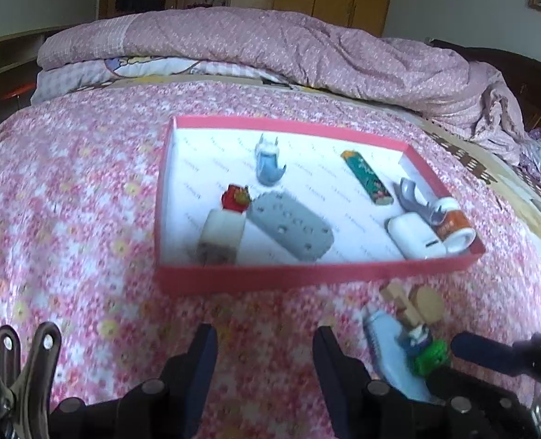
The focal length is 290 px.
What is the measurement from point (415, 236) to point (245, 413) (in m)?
0.189

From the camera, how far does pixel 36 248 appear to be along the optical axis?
0.487 feet

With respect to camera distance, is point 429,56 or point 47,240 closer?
point 47,240

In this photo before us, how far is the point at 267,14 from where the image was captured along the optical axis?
757 mm

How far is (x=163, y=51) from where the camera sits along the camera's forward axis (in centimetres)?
62.6

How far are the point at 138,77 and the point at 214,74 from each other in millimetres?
205

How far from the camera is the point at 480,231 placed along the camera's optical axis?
292 millimetres

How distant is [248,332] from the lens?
0.517 feet

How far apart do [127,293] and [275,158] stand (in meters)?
0.175

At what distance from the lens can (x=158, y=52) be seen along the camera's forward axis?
2.063 feet

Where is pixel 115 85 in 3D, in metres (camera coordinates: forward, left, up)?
(0.589, 0.382, 0.355)

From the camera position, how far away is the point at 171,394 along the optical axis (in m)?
0.068

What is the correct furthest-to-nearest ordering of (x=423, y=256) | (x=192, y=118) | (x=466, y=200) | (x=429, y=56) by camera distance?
1. (x=429, y=56)
2. (x=466, y=200)
3. (x=192, y=118)
4. (x=423, y=256)

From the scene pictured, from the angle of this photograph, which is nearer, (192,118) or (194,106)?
(192,118)

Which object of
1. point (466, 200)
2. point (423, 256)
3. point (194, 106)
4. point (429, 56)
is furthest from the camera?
point (429, 56)

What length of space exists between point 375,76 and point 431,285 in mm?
686

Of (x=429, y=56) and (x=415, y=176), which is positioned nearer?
(x=415, y=176)

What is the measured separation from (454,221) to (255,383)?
0.219 m

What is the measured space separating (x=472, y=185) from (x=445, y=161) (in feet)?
0.253

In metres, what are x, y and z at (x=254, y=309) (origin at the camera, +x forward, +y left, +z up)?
(0.169, 0.010, -0.055)

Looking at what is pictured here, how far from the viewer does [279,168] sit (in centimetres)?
25.4

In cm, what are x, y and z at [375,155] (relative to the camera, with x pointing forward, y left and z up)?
(33.2, -13.0, 8.2)

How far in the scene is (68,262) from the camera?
0.163m
